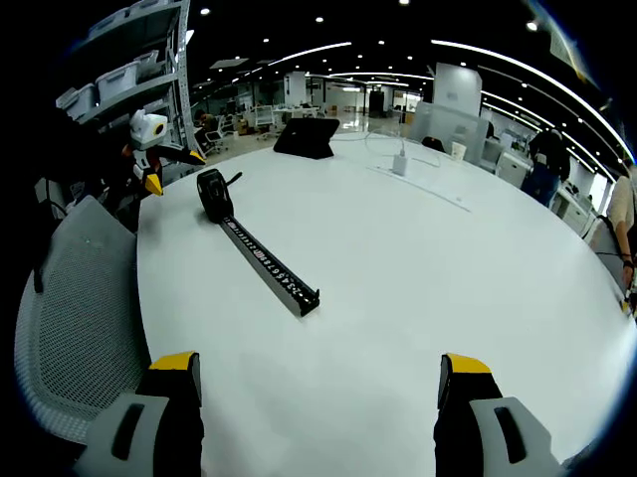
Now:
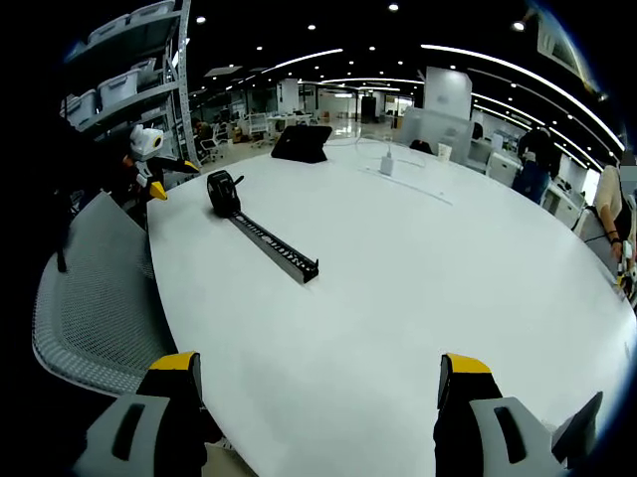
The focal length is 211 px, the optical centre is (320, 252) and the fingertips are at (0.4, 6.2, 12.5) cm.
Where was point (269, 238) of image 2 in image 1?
[262, 254]
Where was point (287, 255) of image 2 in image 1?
[281, 279]
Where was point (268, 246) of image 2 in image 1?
[260, 265]
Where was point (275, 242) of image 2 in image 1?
[268, 260]
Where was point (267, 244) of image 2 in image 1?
[259, 262]
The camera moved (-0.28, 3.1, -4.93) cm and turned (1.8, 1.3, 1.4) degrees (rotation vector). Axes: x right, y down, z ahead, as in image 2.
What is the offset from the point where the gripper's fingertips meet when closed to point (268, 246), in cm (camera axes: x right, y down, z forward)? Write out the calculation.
Match in image 1: (260, 265)
Lens distortion: small
Corrected for the turn = (260, 265) rotated by (-1.8, -1.3, -1.4) degrees = (255, 273)
Parallax in y = 273 − 246 = 27 px
Pixels from centre = 273 − 252 = 21 px
Depth = (focal length × move down − pixels from centre × move ahead) / parallax = (211 × 3.1 − 21 × (-4.93)) / 27 = (654.1 − (-103.53)) / 27 = 757.63 / 27 = 28.1 cm
Right of the camera ≈ -7.2 cm
Down from the camera ≈ -0.7 cm
Offset = (right, down, depth) − fingertips = (-7.2, -0.7, 28.1) − (0.4, 6.2, 12.5) = (-7.6, -6.9, 15.6) cm
Would the fingertips close on that exact spot? no
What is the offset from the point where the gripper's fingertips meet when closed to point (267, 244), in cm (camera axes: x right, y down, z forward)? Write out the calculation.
Match in image 1: (259, 262)
Lens distortion: small
Corrected for the turn = (259, 262) rotated by (-1.8, -1.3, -1.4) degrees = (254, 270)
Parallax in y = 270 − 244 = 26 px
Pixels from centre = 270 − 252 = 18 px
Depth = (focal length × move down − pixels from centre × move ahead) / parallax = (211 × 3.1 − 18 × (-4.93)) / 26 = (654.1 − (-88.74)) / 26 = 742.84 / 26 = 28.6 cm
Right of the camera ≈ -7.4 cm
Down from the camera ≈ -1.0 cm
Offset = (right, down, depth) − fingertips = (-7.4, -1.0, 28.6) − (0.4, 6.2, 12.5) = (-7.8, -7.2, 16.1) cm
Would the fingertips close on that exact spot? no
